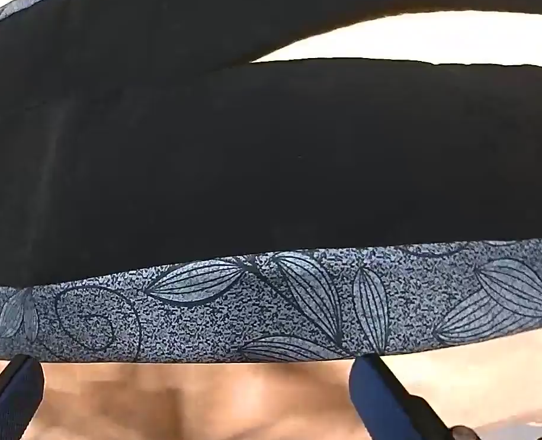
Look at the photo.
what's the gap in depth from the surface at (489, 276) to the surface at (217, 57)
about 46 millimetres
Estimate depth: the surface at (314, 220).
about 224 millimetres
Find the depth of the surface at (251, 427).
about 219 millimetres
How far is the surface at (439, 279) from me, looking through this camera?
about 215 millimetres
